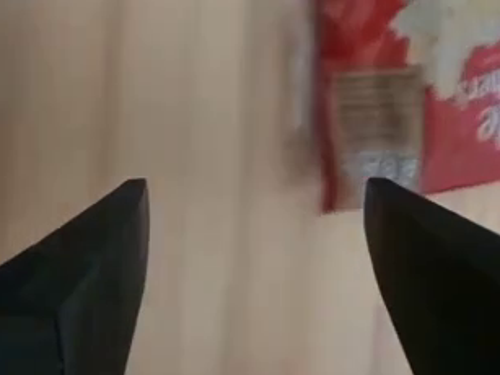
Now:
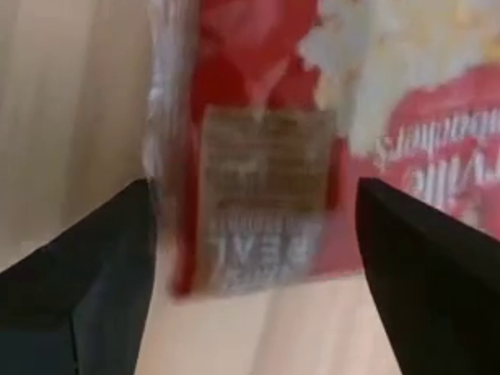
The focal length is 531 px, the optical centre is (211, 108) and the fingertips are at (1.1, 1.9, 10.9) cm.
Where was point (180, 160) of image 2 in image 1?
[318, 111]
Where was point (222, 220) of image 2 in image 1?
[351, 152]
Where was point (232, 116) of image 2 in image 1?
[349, 77]
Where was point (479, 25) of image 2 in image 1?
out of view
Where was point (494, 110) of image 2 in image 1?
out of view
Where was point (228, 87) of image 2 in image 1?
[345, 56]
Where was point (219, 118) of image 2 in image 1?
[341, 79]
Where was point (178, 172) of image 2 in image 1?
[317, 119]
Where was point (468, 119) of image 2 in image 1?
out of view
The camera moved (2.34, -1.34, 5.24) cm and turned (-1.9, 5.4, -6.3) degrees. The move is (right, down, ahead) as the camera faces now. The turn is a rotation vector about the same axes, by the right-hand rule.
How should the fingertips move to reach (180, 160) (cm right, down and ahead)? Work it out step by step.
In image 1: (318, 111)
Lens distortion: small
With the camera's turn undone = (318, 111) rotated by (1.9, -5.4, 6.3) degrees = (267, 102)
Disparity in x = 267 - 180 = 87 px
Pixels from centre = 267 - 211 = 56 px
Depth = (focal length · move right - pixels from centre · move ahead) / disparity = (531 · 2.34 - 56 · 5.24) / 87 = (1242.54 - 293.44) / 87 = 949.1 / 87 = 10.9 cm
Right of the camera = (x - centre x) · depth / focal length = (180 - 211) · 10.9 / 531 = -0.6 cm
Down from the camera = (y - centre y) · depth / focal length = (160 - 108) · 10.9 / 531 = 1.1 cm
From the fingertips = (right, down, depth) - fingertips = (-0.6, 1.1, 10.9) - (1.1, 1.9, 10.9) = (-1.7, -0.8, 0.0) cm
Between the fingers? yes
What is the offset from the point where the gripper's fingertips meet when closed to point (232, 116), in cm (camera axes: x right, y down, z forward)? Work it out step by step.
In image 1: (349, 77)
Lens distortion: small
With the camera's turn undone = (349, 77) rotated by (1.9, -5.4, 6.3) degrees = (300, 72)
Disparity in x = 300 - 232 = 68 px
Pixels from centre = 300 - 211 = 89 px
Depth = (focal length · move right - pixels from centre · move ahead) / disparity = (531 · 2.34 - 89 · 5.24) / 68 = (1242.54 - 466.36) / 68 = 776.18 / 68 = 11.4 cm
Right of the camera = (x - centre x) · depth / focal length = (232 - 211) · 11.4 / 531 = 0.5 cm
Down from the camera = (y - centre y) · depth / focal length = (116 - 108) · 11.4 / 531 = 0.2 cm
From the fingertips = (right, down, depth) - fingertips = (0.5, 0.2, 11.4) - (1.1, 1.9, 10.9) = (-0.6, -1.7, 0.5) cm
Between the fingers? maybe
